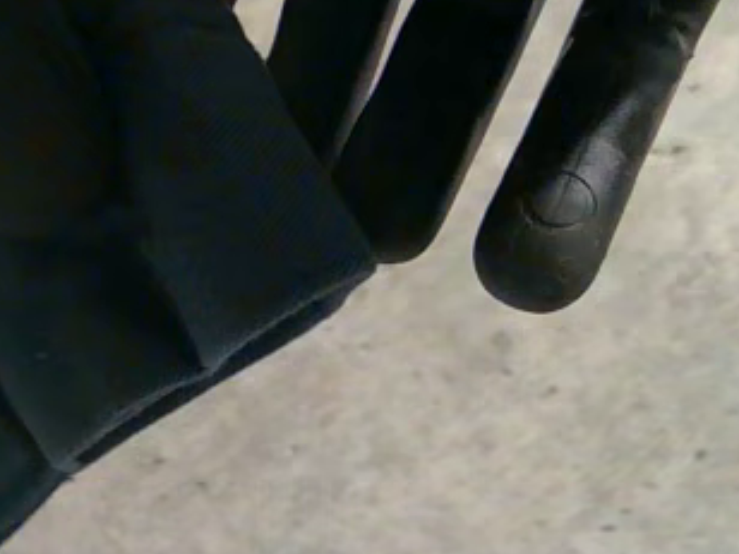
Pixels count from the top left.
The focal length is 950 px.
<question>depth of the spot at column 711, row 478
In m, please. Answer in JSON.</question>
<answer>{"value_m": 0.637}</answer>
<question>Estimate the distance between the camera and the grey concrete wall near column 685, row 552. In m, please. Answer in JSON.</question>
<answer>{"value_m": 0.636}</answer>
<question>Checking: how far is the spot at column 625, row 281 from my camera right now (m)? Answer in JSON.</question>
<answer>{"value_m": 0.659}</answer>
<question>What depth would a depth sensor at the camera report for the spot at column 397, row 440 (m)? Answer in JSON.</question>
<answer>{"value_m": 0.675}</answer>
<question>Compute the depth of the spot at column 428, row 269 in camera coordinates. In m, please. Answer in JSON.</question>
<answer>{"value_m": 0.684}</answer>
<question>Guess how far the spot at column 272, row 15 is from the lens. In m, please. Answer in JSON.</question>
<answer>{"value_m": 0.722}</answer>
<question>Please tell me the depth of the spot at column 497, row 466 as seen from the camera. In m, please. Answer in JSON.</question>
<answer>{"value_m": 0.661}</answer>
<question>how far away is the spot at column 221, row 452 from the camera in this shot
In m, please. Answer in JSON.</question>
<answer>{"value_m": 0.698}</answer>
